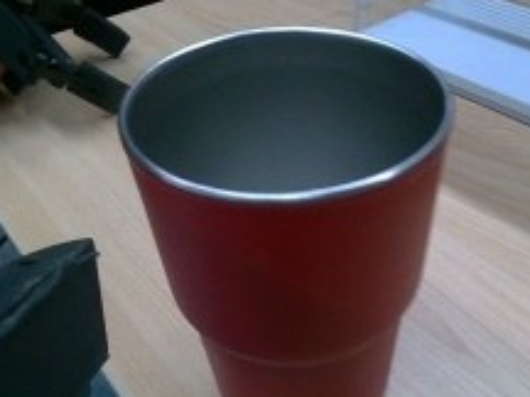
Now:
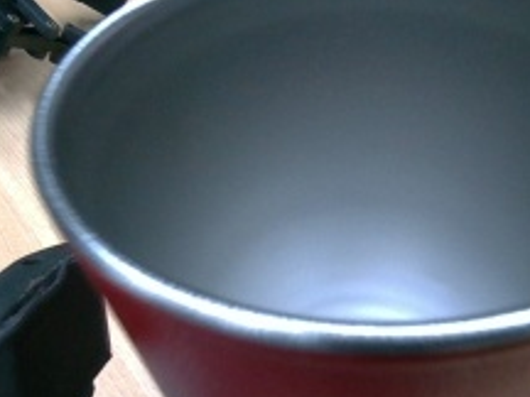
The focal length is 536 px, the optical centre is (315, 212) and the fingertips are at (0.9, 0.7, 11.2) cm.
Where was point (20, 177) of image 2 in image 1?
[43, 182]
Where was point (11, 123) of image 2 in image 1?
[32, 139]
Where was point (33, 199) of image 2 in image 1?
[54, 199]
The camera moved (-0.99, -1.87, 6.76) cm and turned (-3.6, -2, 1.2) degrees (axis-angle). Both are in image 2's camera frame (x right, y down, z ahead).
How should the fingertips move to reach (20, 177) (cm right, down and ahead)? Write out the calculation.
Match in image 1: (43, 182)
Lens distortion: small
Without the rotation = (43, 182) rotated by (3.6, 2, -1.2) degrees = (64, 154)
Shift in x = 64 - 20 = 44 px
Pixels from centre = 64 - 315 = -251 px
Depth = (focal length * move right - pixels from centre * move ahead) / shift = (536 * (-0.99) - (-251) * 6.76) / 44 = (-530.64 - (-1696.76)) / 44 = 1166.12 / 44 = 26.5 cm
Right of the camera ~ -14.7 cm
Down from the camera ~ -1.8 cm
From the fingertips = (right, down, depth) - fingertips = (-14.7, -1.8, 26.5) - (0.9, 0.7, 11.2) = (-15.6, -2.5, 15.3) cm
Between the fingers? no
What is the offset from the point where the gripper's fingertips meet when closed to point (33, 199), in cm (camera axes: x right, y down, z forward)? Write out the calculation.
Match in image 1: (54, 199)
Lens distortion: small
Without the rotation = (54, 199) rotated by (3.6, 2, -1.2) degrees = (75, 171)
Shift in x = 75 - 33 = 42 px
Pixels from centre = 75 - 315 = -240 px
Depth = (focal length * move right - pixels from centre * move ahead) / shift = (536 * (-0.99) - (-240) * 6.76) / 42 = (-530.64 - (-1622.4)) / 42 = 1091.76 / 42 = 26.0 cm
Right of the camera = (x - centre x) * depth / focal length = (33 - 315) * 26.0 / 536 = -13.7 cm
Down from the camera = (y - centre y) * depth / focal length = (199 - 212) * 26.0 / 536 = -0.6 cm
From the fingertips = (right, down, depth) - fingertips = (-13.7, -0.6, 26.0) - (0.9, 0.7, 11.2) = (-14.6, -1.3, 14.8) cm
Between the fingers? no
